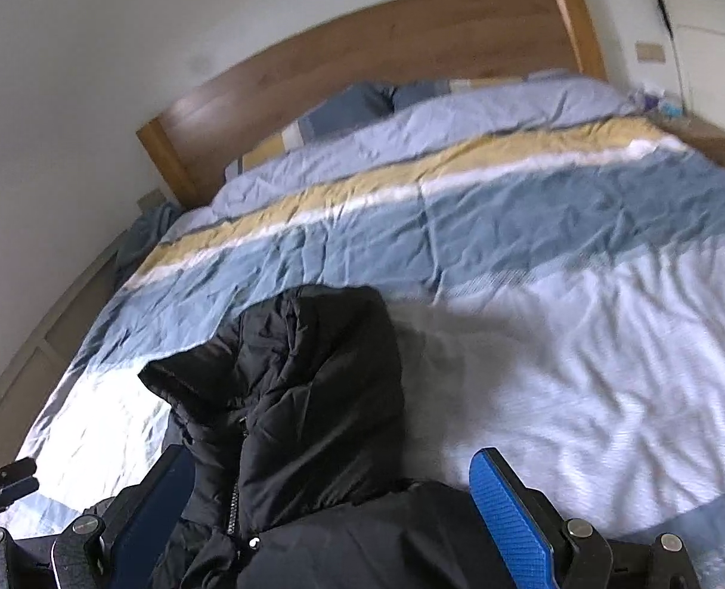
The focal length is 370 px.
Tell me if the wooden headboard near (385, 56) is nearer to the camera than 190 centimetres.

yes

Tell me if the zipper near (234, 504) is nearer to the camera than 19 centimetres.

no

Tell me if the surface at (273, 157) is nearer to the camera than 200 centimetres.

yes

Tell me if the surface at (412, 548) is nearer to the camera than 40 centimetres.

yes

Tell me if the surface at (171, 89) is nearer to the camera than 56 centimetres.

no

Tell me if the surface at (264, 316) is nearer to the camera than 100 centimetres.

yes

